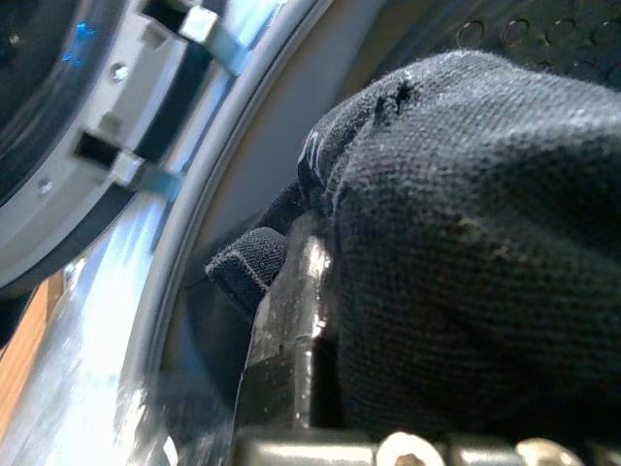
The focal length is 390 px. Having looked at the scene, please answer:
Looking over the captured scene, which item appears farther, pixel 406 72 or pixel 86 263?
pixel 86 263

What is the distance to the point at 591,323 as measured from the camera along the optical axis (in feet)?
0.184

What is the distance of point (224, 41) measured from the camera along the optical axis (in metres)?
0.175

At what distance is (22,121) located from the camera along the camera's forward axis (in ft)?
0.624

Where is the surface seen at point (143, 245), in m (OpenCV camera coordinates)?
(-0.084, 0.008, 0.196)

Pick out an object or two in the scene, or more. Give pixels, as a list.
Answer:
- black garment [465, 243]

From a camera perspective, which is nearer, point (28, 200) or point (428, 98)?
point (428, 98)

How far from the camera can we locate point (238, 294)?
0.314ft

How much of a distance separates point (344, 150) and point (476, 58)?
0.026m

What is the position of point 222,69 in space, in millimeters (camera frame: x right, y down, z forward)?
(-42, -76, 186)

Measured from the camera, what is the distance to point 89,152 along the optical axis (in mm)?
188

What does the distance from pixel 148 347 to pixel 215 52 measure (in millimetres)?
143

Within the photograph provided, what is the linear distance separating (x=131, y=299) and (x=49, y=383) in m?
0.051

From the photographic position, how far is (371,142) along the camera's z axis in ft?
0.199

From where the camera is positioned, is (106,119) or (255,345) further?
(106,119)

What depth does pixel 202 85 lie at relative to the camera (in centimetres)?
18.8

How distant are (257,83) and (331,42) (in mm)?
40

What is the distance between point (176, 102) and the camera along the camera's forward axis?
0.187m
